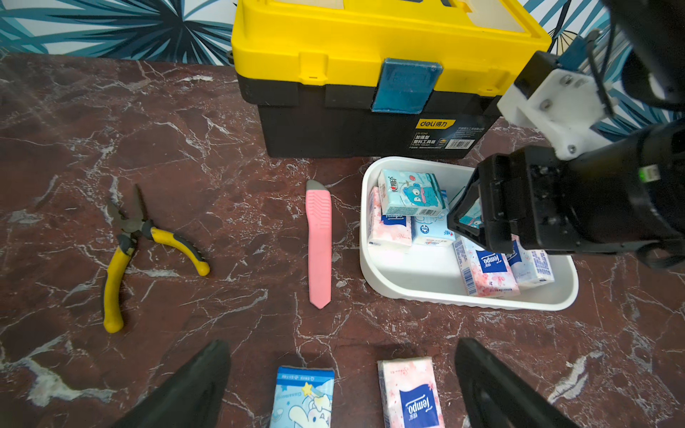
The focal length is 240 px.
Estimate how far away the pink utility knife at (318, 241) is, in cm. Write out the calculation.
True span ≈ 15.2 cm
Opposite edges: (318, 182), (318, 308)
Span in the image = 308 - 182 = 126 px
Distance = focal length * true span / span in the image = 240 * 15.2 / 126 = 29.0 cm
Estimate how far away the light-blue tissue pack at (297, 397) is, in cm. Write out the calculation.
True span ≈ 5.0 cm
Opposite edges: (274, 396), (331, 400)
Span in the image = sqrt((331 - 274)^2 + (400 - 396)^2) = 57 px
Distance = focal length * true span / span in the image = 240 * 5.0 / 57 = 21.1 cm
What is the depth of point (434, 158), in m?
0.40
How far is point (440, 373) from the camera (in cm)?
25.8
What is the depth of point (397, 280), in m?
0.29
